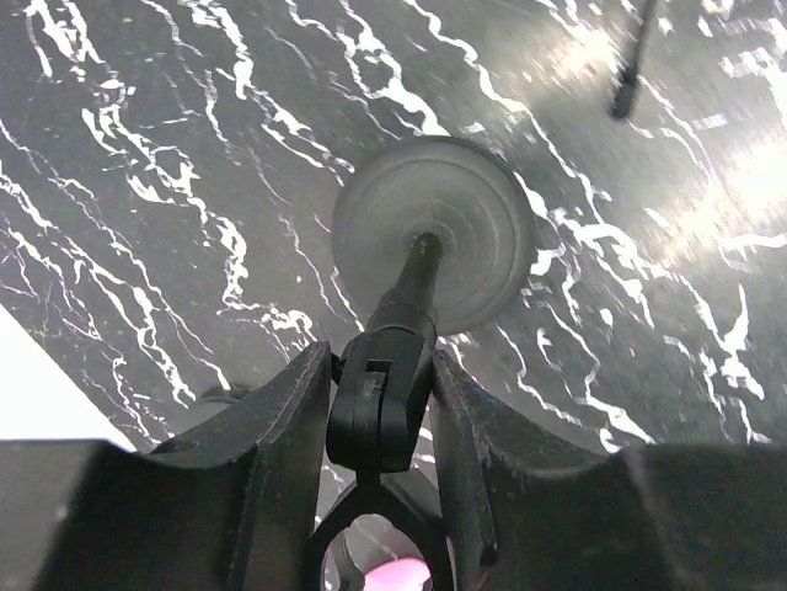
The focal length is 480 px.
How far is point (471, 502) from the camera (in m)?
0.079
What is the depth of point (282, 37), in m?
0.272
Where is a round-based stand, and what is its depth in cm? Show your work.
Pixel: (444, 187)
Opposite edges: (336, 206), (530, 257)
Apparent span = sqrt((530 - 336)^2 + (257 - 206)^2) = 201 px
Actual span: about 11.2 cm
Distance = focal length * actual span / apparent span = 480 * 11.2 / 201 = 26.7 cm
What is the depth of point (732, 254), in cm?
24.1
